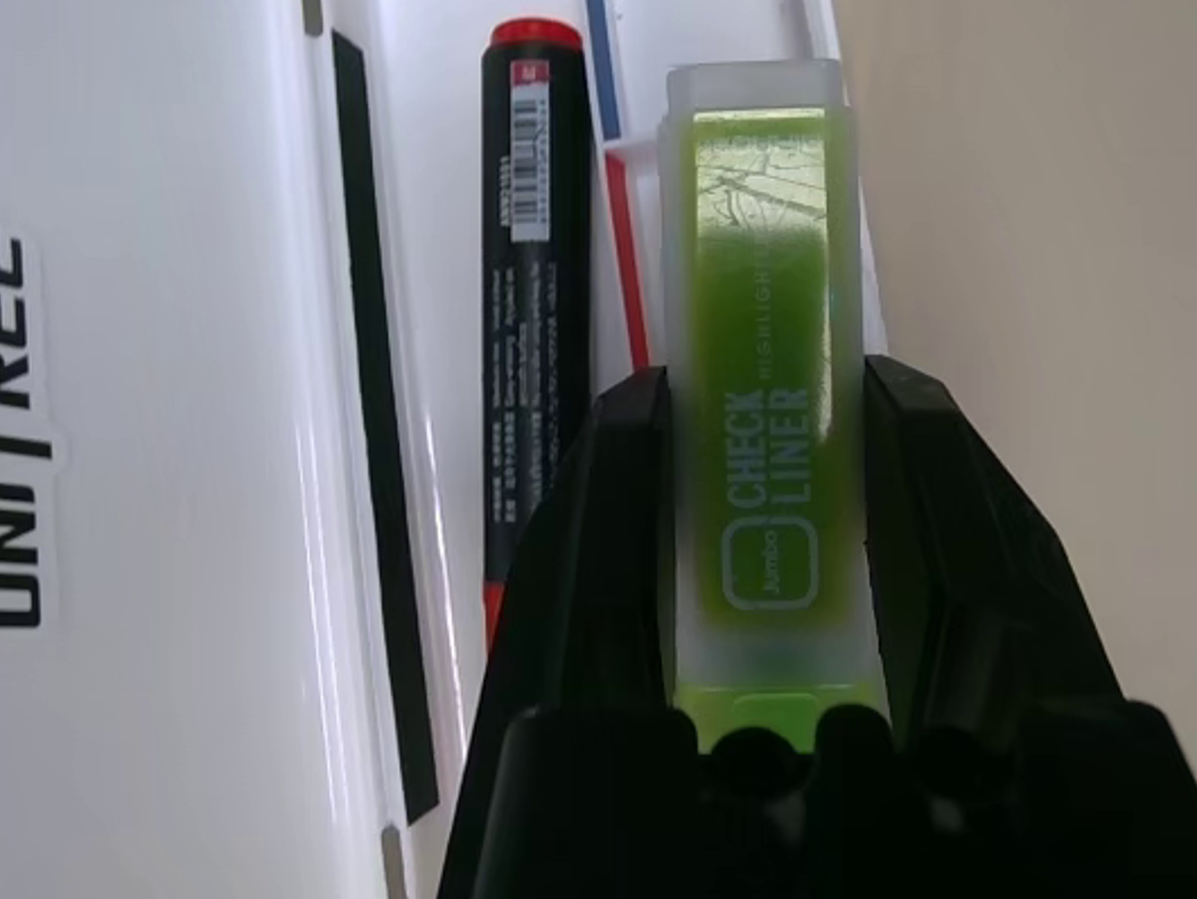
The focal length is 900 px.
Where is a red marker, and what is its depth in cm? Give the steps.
Location: (529, 292)
Edges: (484, 328), (590, 328)
Apparent size = 590 − 484 = 106 px
True size ≈ 1.7 cm
Distance from the camera = focal length × true size / apparent size = 900 × 1.7 / 106 = 14.4 cm
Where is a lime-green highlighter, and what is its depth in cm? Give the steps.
Location: (766, 333)
Edges: (675, 411), (862, 401)
Apparent size = √((862 − 675)² + (411 − 401)²) = 187 px
True size ≈ 2.4 cm
Distance from the camera = focal length × true size / apparent size = 900 × 2.4 / 187 = 11.6 cm
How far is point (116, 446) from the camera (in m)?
0.131
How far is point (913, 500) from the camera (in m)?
0.090
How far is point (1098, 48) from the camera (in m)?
0.145
